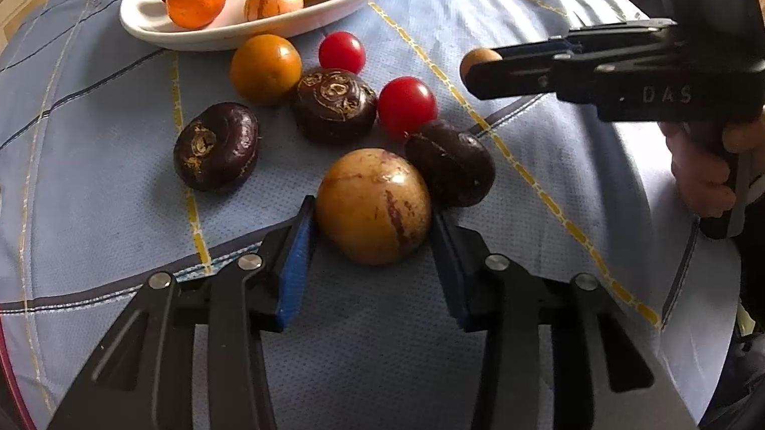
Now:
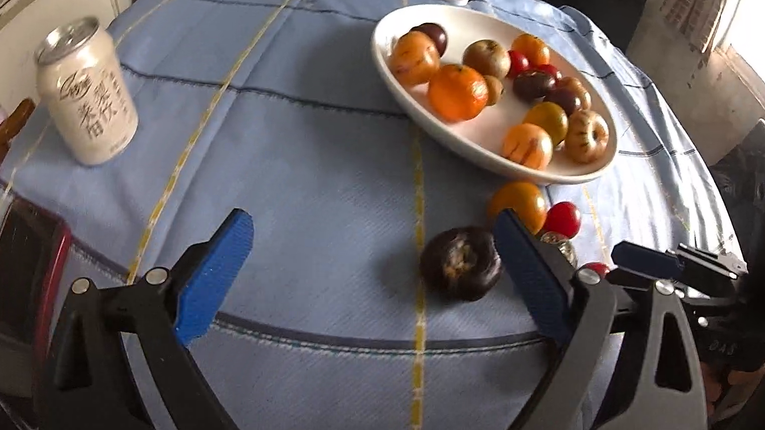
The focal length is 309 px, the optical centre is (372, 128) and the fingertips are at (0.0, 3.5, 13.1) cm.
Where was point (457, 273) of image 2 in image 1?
[199, 160]
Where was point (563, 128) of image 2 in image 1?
out of view
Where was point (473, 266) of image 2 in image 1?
[214, 146]
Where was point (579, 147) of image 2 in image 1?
out of view
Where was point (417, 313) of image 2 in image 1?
[191, 222]
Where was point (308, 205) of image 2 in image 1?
[95, 169]
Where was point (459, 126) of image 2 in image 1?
[211, 25]
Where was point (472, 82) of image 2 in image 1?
out of view
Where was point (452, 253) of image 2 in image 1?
[191, 143]
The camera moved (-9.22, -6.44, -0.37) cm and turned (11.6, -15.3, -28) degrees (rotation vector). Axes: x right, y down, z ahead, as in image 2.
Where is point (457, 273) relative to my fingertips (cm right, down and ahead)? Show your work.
In image 1: (199, 160)
Lens distortion: too large to triangulate
Estimated depth ≈ 14.3 cm
Right of the camera ≈ 4.4 cm
Down from the camera ≈ 7.5 cm
Offset = (right, down, depth) − fingertips = (4.4, 7.5, 14.3) − (0.0, 3.5, 13.1) = (4.4, 4.0, 1.2) cm
If I closed now, would that point be between the fingertips? no
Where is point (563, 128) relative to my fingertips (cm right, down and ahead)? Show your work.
In image 1: out of view, so can't triangulate
Estimated depth ≈ 21.1 cm
Right of the camera ≈ 15.1 cm
Down from the camera ≈ -0.1 cm
Offset = (right, down, depth) − fingertips = (15.1, -0.1, 21.1) − (0.0, 3.5, 13.1) = (15.1, -3.6, 8.0) cm
If I closed now, would that point be between the fingertips? no
